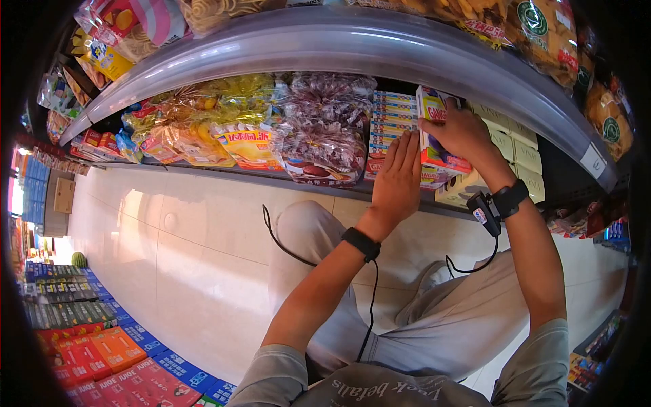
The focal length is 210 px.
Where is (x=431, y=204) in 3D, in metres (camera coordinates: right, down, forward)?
(0.268, -0.013, 0.486)

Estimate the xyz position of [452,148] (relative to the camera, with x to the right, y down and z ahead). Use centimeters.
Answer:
(18.1, -8.7, 25.3)

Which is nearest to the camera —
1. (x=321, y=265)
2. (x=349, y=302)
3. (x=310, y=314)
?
(x=310, y=314)

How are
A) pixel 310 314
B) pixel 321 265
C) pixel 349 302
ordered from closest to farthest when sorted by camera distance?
pixel 310 314
pixel 321 265
pixel 349 302

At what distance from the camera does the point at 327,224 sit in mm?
434

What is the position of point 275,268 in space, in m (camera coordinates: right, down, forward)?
(-0.100, 0.117, 0.390)

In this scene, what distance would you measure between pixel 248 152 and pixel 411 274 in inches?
24.05

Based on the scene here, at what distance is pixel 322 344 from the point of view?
318 mm

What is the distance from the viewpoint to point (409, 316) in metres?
0.519

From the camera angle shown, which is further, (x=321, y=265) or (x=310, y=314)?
(x=321, y=265)

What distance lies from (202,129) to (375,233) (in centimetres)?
42.4

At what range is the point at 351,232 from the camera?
1.049ft

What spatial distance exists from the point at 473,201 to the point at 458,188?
0.123 m

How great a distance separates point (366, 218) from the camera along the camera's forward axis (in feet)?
1.049

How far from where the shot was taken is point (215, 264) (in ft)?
2.376

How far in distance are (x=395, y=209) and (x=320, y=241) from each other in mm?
163

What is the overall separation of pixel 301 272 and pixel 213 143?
1.217 feet

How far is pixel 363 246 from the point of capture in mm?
303

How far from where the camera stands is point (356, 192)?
20.26 inches

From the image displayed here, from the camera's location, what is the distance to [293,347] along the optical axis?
0.750ft

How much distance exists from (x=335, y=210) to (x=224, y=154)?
396 millimetres

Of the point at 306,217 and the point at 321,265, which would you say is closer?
the point at 321,265
